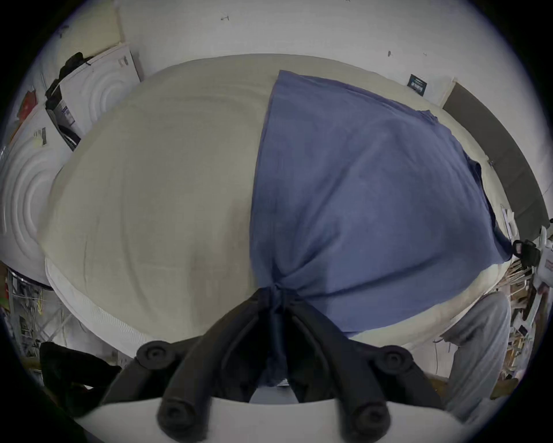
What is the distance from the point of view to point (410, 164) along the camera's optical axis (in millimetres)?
179

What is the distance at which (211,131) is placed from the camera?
0.18m

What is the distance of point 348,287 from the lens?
136 mm

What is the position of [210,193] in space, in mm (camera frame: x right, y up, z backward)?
(-62, 27, -144)

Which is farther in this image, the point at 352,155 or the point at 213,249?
the point at 352,155

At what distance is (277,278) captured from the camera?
13.2 cm

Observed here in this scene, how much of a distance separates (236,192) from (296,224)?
0.202 ft

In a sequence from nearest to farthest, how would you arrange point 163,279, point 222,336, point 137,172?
point 222,336 < point 163,279 < point 137,172

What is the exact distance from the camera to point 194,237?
0.413 feet

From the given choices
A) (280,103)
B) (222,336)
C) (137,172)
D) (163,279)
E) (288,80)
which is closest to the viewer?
(222,336)

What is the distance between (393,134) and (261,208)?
25.3cm

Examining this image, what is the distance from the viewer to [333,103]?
8.96 inches

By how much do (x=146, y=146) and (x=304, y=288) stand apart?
11.16 inches

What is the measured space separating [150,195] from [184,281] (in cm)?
10.0

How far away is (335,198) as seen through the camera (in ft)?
0.50

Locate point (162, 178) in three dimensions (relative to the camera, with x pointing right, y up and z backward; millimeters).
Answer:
(-130, 50, -151)

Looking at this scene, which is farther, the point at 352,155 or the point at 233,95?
the point at 233,95

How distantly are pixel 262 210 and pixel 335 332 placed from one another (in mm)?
113

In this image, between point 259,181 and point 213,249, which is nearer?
point 213,249

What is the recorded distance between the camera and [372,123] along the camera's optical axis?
20.8 cm

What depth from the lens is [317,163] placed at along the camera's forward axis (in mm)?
166

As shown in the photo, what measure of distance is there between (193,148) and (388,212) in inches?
9.51

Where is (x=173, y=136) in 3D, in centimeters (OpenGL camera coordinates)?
(-14.8, 12.3, -18.3)
